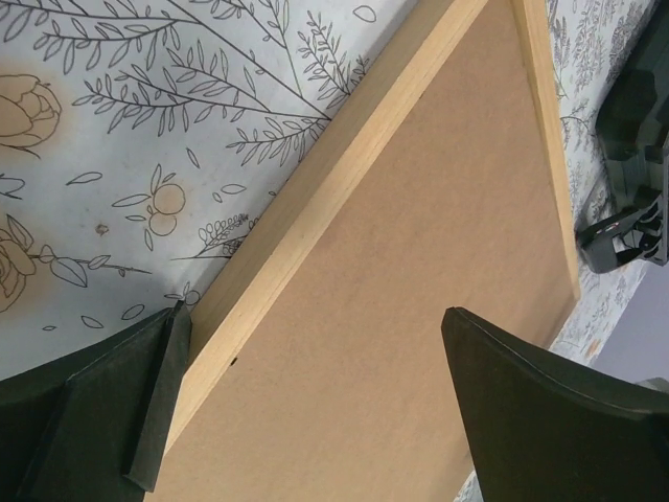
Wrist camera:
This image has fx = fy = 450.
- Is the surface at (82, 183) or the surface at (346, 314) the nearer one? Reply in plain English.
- The surface at (82, 183), by the look of it.
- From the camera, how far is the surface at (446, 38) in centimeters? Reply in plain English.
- Close to 17.1 cm.
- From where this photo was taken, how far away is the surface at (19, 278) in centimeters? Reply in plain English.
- About 11.2 cm from the camera.
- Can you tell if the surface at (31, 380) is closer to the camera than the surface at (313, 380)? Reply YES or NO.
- YES
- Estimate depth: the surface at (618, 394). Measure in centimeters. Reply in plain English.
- I'd estimate 7.4 cm.
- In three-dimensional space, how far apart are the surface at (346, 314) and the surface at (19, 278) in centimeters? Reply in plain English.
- 12.8 cm or so.
